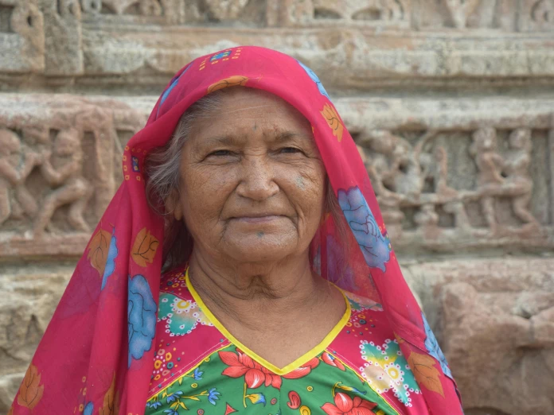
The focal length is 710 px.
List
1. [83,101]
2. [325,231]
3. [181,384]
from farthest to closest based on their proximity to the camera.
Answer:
[83,101] → [325,231] → [181,384]

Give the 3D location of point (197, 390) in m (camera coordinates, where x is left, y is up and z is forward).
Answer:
(0.20, -0.45, 1.75)

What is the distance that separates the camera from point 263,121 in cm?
183

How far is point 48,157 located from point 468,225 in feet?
5.64

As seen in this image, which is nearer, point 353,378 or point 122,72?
point 353,378

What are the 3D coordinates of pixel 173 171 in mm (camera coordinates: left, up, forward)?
(285, 100, 1969)

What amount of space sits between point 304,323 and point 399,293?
27 cm

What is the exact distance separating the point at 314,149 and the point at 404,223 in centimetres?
122

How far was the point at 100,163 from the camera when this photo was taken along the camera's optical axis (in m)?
2.65

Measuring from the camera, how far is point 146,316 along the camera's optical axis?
6.00 feet

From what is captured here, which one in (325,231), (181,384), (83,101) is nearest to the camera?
(181,384)

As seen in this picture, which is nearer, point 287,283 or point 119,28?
point 287,283

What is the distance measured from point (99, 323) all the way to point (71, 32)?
139 centimetres

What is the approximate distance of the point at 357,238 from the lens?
191 cm

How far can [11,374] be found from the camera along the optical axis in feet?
8.40

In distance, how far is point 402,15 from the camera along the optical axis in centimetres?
312

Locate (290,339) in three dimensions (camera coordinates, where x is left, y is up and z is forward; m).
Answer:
(-0.04, -0.35, 1.90)

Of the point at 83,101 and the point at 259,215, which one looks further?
the point at 83,101

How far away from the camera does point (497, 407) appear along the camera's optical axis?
2852 millimetres

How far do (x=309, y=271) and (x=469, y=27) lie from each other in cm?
169

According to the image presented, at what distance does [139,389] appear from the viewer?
1720 mm

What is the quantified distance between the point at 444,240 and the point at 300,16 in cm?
113

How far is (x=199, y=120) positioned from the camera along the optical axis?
1.88 m
